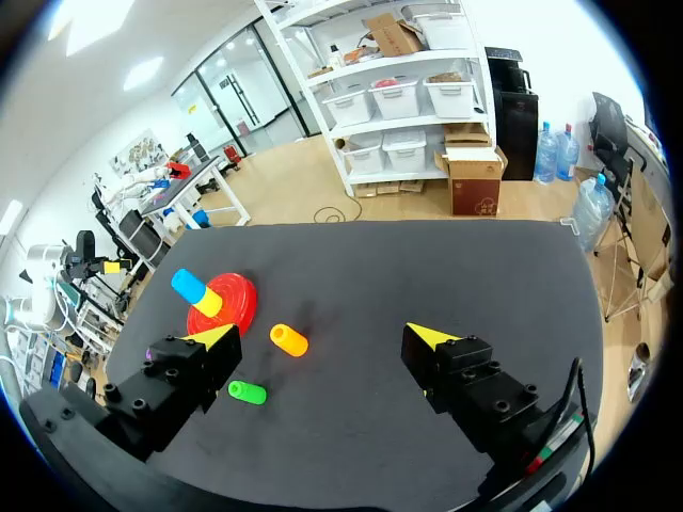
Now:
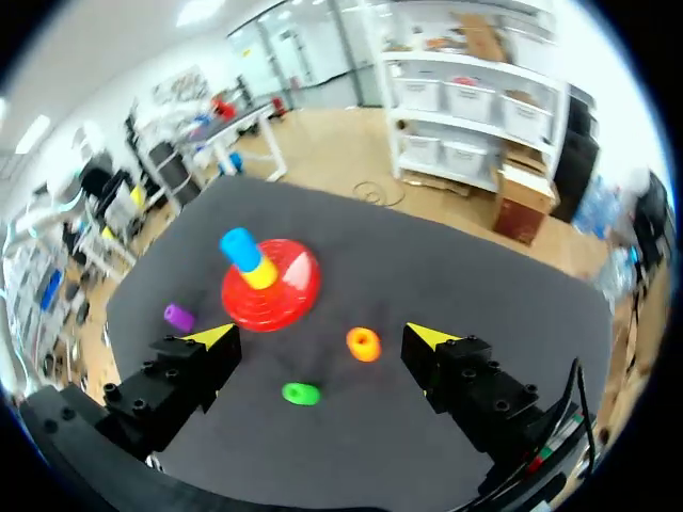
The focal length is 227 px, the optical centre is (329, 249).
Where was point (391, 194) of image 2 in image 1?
[349, 212]
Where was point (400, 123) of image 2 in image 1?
[340, 142]
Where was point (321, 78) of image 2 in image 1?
[266, 118]
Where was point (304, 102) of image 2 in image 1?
[255, 146]
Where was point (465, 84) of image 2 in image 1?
[388, 86]
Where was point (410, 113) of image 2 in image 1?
[345, 130]
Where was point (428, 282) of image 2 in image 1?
[348, 272]
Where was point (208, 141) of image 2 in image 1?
[171, 202]
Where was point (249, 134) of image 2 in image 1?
[210, 190]
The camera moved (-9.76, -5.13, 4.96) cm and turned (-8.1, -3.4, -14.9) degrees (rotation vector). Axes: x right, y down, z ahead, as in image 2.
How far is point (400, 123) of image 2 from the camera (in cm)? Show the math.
Same point in image 1: (340, 142)
Lens distortion: too large to triangulate
Depth by eye ≈ 130.4 cm
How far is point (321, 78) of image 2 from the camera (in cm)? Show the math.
Same point in image 1: (266, 118)
Lens distortion: too large to triangulate
Depth by eye ≈ 268.0 cm
